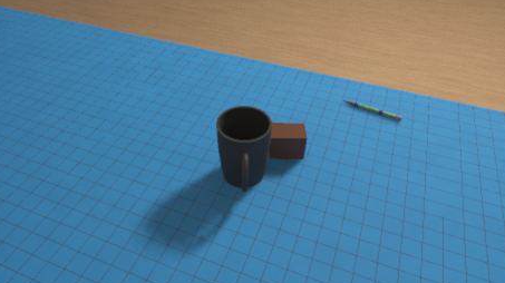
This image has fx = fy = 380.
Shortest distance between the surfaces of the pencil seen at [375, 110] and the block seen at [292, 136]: 16.4 centimetres
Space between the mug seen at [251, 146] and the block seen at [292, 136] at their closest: 1.6 centimetres
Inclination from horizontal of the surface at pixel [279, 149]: 90 deg
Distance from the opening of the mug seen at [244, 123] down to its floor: 10.6 centimetres
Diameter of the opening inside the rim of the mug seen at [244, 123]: 7.9 centimetres
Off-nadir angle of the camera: 46 deg
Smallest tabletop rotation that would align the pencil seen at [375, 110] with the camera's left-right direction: 29 deg
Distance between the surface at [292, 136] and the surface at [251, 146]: 11.9 centimetres
